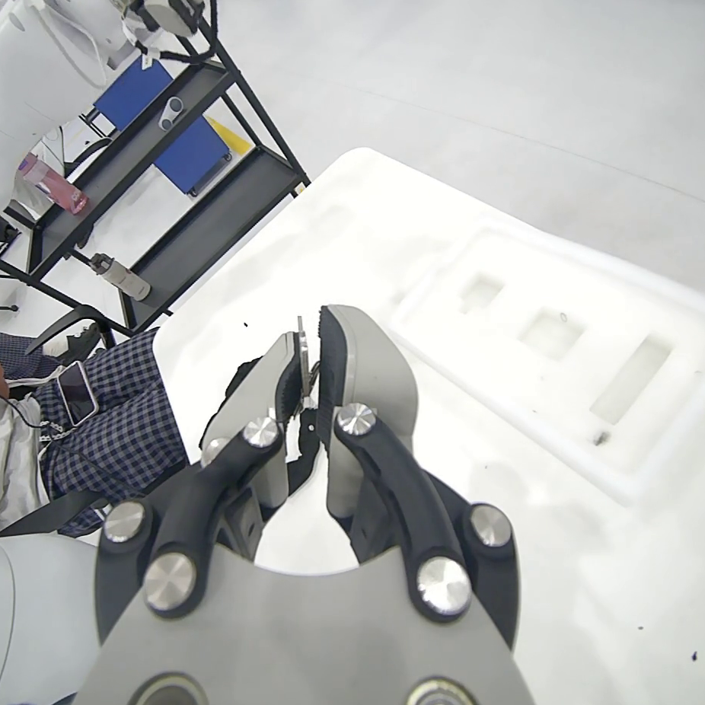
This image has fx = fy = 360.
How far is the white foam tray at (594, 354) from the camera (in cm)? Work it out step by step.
True span ≈ 31.0 cm
Edges: (454, 249), (696, 416)
Span in the image = sqrt((696 - 454)^2 + (416 - 249)^2) = 294 px
Depth = focal length * true span / span in the image = 360 * 31.0 / 294 = 38.0 cm
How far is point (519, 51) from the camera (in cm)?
148.2
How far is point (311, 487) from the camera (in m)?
0.464
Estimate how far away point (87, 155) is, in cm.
264.0
